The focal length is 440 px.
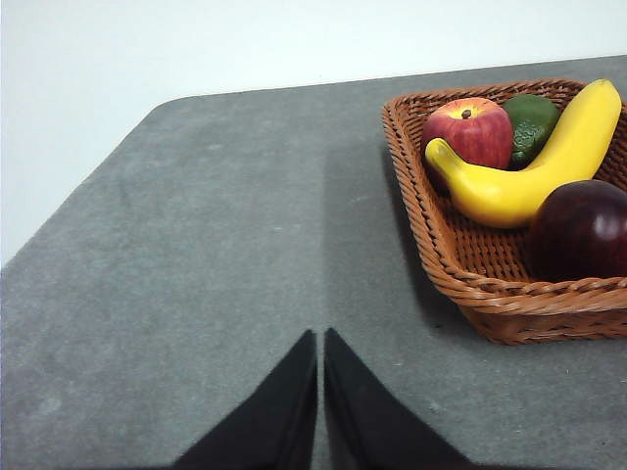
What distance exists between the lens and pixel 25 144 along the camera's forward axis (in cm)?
74.0

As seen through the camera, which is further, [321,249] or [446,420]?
[321,249]

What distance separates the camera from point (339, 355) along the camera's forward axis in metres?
0.104

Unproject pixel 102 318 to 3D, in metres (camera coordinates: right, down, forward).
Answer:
(-0.148, 0.057, 0.304)

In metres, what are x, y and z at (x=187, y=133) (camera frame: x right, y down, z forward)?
(-0.175, -0.134, 0.586)

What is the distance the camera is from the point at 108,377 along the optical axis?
0.263 metres

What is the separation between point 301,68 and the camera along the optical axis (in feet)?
2.247

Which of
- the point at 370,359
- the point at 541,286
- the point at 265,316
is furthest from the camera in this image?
the point at 265,316

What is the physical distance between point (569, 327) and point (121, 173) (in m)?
0.451

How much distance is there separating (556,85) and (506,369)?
0.300 metres

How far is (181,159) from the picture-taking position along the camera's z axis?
0.512 metres

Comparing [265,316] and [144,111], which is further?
[144,111]

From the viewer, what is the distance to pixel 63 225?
411 millimetres

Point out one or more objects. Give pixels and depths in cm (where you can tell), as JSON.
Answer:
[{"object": "banana", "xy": [529, 166]}, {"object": "basket", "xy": [470, 284], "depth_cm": 21.0}]

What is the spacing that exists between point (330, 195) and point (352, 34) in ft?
1.188

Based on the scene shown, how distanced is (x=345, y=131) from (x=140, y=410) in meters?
0.385

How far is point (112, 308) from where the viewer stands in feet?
1.019

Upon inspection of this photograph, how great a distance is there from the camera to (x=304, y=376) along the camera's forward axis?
9.4 centimetres
